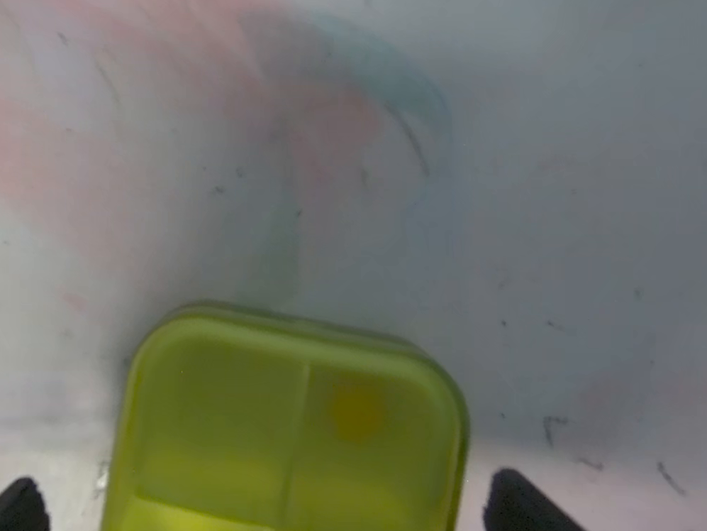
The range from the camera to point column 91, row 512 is 4.5 inches.
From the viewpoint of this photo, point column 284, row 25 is 4.3 inches away.
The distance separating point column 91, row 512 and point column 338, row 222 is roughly 3.6 inches.
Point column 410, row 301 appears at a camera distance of 4.8 inches.
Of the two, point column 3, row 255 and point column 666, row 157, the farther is point column 666, row 157.
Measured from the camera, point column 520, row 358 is 5.1 inches away.
